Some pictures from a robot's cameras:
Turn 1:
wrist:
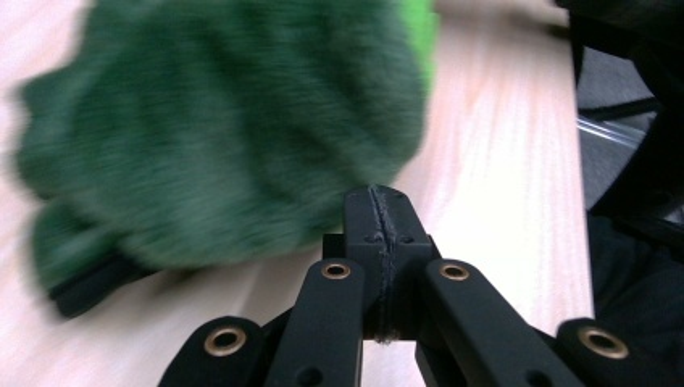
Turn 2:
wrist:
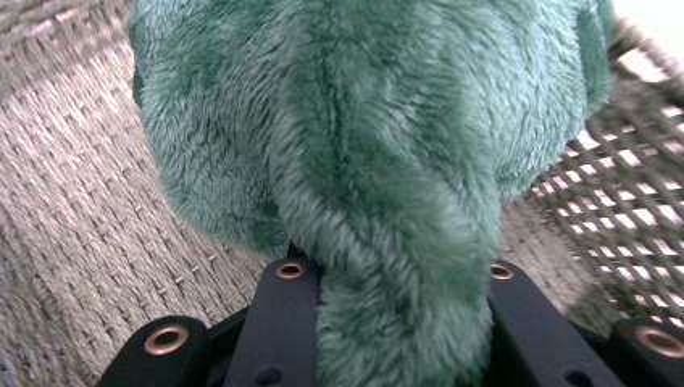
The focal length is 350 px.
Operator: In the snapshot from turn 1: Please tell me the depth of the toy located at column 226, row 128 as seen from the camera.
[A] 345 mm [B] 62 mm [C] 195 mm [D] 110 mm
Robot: D
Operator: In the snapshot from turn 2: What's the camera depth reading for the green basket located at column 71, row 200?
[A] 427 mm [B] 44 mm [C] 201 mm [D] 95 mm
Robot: C
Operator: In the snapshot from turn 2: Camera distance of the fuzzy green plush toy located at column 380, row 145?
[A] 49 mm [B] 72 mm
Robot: B
